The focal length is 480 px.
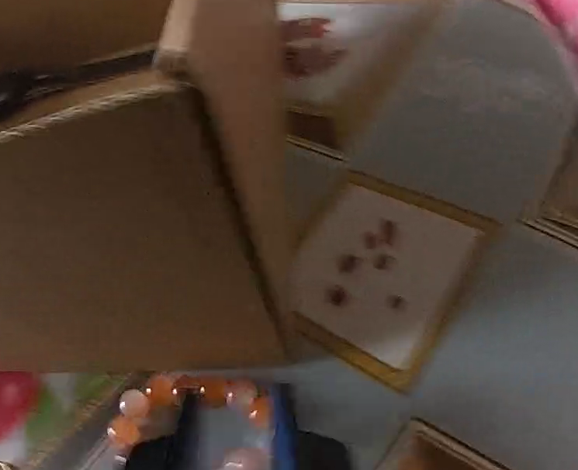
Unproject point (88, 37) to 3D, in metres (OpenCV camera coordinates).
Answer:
(-0.117, -0.123, 0.254)

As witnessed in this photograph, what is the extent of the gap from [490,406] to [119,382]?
119mm

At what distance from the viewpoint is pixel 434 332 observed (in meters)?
0.139

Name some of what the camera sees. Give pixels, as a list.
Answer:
- bracelet [212,393]

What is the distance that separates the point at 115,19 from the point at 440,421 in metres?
0.261

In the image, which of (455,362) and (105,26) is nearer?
(455,362)

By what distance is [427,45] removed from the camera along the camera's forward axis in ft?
0.700

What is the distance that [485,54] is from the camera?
200mm

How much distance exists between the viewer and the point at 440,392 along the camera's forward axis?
12.8cm

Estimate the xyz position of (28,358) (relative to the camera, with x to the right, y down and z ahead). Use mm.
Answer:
(-89, 41, 142)

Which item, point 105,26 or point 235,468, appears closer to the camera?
point 235,468

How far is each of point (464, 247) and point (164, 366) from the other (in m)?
0.106

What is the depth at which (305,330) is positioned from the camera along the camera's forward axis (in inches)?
5.79

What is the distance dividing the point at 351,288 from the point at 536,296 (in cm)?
6.1

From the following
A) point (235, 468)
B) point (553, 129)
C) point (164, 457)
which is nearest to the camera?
point (164, 457)

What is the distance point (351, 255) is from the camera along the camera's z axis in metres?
0.161

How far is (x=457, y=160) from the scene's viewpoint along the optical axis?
0.174m

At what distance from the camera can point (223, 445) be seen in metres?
0.131
